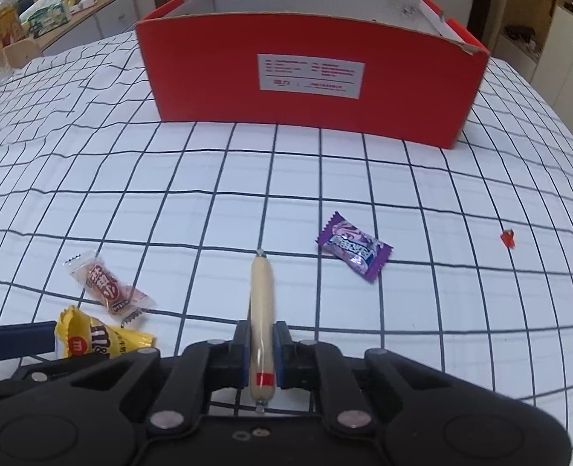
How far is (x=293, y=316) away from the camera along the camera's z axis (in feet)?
0.563

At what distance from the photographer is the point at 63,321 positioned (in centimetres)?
11.8

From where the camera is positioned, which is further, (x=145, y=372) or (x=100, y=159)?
(x=100, y=159)

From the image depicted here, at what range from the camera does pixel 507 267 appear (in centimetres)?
19.1

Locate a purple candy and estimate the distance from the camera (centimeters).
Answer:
(354,247), 18.7 centimeters

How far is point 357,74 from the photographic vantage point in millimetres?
214

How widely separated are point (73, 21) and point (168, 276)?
33.70 inches

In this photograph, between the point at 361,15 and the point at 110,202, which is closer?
the point at 110,202

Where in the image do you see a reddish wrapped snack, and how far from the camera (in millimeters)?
[111, 286], 163 millimeters

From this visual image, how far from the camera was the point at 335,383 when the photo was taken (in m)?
0.070

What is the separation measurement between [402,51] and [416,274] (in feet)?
0.509

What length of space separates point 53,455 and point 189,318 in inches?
5.39

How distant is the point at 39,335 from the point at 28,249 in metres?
0.109

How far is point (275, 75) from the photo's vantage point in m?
0.225

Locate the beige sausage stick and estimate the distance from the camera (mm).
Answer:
[261, 305], 144 mm

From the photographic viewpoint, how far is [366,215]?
213 millimetres

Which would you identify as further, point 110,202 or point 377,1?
point 377,1

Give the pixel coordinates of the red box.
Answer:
[312,79]

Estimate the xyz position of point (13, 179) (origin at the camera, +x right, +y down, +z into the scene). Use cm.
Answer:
(-28.7, -6.4, 24.1)

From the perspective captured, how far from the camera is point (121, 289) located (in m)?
0.167

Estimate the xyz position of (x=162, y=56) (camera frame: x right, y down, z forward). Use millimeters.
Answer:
(-96, -144, 212)
